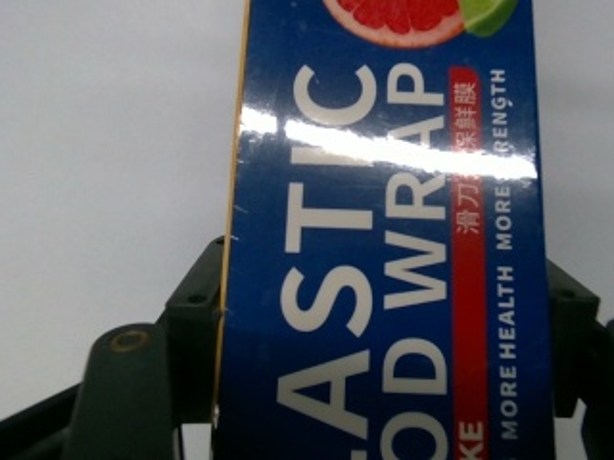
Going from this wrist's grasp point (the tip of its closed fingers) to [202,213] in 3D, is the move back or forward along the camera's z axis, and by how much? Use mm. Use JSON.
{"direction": "forward", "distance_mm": 35}

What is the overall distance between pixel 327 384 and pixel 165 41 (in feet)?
0.471

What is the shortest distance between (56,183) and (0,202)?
21 millimetres

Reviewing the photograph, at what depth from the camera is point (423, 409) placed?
0.217ft

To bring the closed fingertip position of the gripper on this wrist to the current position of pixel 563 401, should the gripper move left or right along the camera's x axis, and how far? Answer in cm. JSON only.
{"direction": "right", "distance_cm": 3.2}

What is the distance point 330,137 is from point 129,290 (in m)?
0.102

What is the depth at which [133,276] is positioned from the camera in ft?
0.476

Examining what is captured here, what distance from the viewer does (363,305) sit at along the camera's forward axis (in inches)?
2.75

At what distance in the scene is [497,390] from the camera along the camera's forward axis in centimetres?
6.5

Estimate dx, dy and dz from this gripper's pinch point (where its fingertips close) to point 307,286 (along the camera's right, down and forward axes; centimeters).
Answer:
(-1.4, 0.3, -4.0)

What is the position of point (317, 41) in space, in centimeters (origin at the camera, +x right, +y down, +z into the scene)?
(0.2, -3.6, 7.8)

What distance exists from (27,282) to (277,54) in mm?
126

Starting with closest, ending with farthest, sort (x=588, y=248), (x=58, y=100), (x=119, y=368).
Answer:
(x=119, y=368)
(x=588, y=248)
(x=58, y=100)

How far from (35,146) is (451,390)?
0.532ft

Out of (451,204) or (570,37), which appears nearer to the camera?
(451,204)

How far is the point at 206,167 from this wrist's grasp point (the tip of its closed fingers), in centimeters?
6.8

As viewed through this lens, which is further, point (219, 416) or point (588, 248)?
point (588, 248)

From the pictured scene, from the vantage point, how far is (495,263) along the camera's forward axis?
0.227ft

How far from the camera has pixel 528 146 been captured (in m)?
0.071

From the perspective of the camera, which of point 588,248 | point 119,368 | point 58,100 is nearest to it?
point 119,368

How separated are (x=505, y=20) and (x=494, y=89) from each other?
0.014 metres

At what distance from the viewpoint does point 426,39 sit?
0.077 meters

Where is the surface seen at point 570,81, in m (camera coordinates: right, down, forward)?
(0.095, -0.053, 0.144)

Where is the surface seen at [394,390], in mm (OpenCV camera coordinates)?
(14, 26, 67)

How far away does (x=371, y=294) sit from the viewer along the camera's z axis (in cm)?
7.0

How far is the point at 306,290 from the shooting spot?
0.071 metres

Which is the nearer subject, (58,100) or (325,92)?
(325,92)
